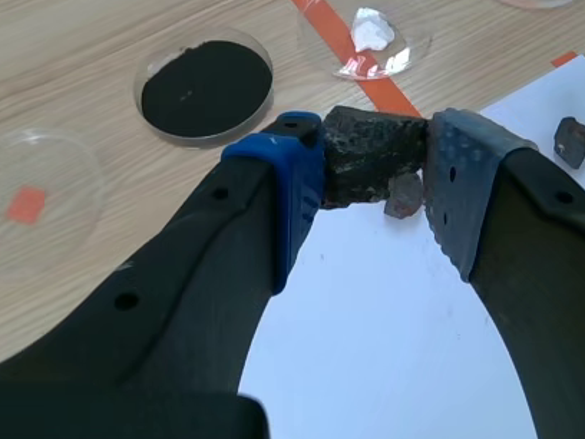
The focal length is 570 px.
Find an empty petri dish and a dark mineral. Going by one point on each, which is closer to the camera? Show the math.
Empty petri dish: pixel (22, 200), depth ≈ 33.0 cm
Dark mineral: pixel (364, 157), depth ≈ 14.5 cm
Depths: 14.5 < 33.0
Closer to the camera: dark mineral
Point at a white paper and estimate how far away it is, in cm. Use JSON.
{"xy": [433, 329], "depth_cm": 28.4}
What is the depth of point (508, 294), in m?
0.112
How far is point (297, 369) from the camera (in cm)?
27.6
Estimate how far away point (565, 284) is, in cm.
9.3
